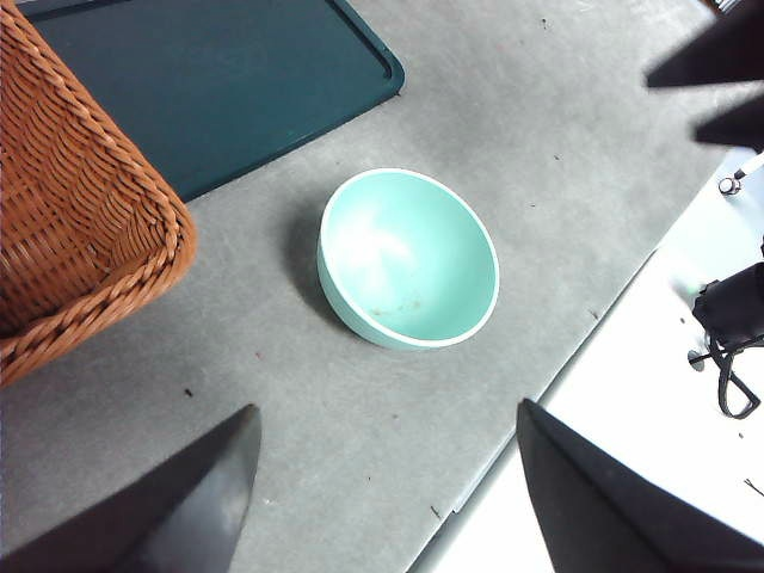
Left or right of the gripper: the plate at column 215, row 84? left
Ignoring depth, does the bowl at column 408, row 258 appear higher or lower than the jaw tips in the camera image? higher
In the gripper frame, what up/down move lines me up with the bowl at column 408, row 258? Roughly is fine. down 5 cm
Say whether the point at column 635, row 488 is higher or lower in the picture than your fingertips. lower
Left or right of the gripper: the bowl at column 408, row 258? right
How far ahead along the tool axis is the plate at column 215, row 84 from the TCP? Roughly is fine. about 31 cm
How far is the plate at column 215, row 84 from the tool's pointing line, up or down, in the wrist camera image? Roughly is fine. up 7 cm
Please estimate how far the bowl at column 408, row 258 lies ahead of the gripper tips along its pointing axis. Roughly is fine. about 27 cm
